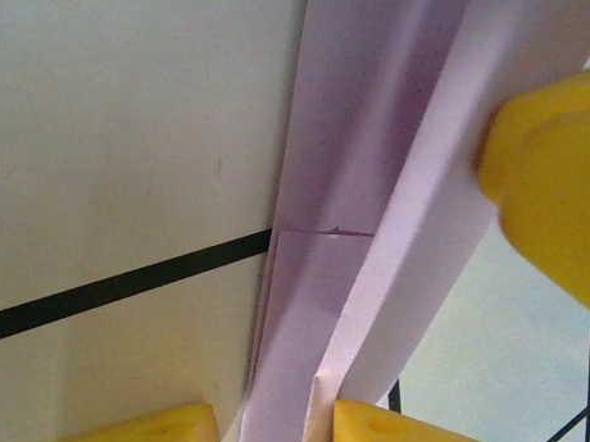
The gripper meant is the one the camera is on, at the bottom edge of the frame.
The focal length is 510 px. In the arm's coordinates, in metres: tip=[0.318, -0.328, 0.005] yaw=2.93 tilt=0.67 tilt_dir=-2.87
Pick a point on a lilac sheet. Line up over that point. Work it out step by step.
Lilac sheet: pixel (366, 82)
Spot straight below the gripper: (256, 414)
Offset right in the picture ≈ 0.024 m
Offset up in the picture ≈ 0.063 m
Picture right, in the arm's axes = (cos(yaw), sin(yaw)) = (cos(2.93), sin(2.93)) = (-0.978, 0.210)
Picture up, in the arm's axes = (-sin(yaw), cos(yaw)) = (-0.210, -0.978)
Move = offset right * picture right + offset up * picture up = 0.024 * (-0.978, 0.210) + 0.063 * (-0.210, -0.978) = (-0.037, -0.057) m
Target = tip + move = (0.318, -0.328) + (-0.037, -0.057) = (0.281, -0.385) m
Length of the move = sqrt((-0.037)^2 + (-0.057)^2) = 0.068 m
Lined up before the move (within 0.02 m)? 0.068 >= 0.02, so no
